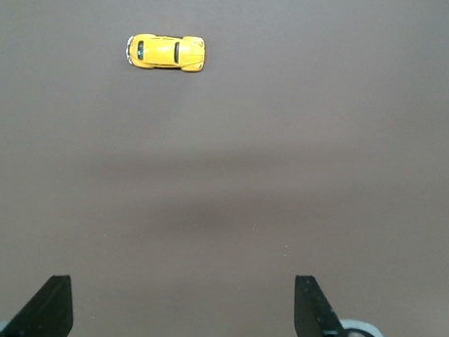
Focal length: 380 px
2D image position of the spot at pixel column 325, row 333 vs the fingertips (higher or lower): Lower.
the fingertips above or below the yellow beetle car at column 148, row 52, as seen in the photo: Below.
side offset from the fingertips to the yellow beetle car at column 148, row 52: Left by 7.3 centimetres.
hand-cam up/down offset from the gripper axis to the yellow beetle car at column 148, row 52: Up by 15.1 centimetres.
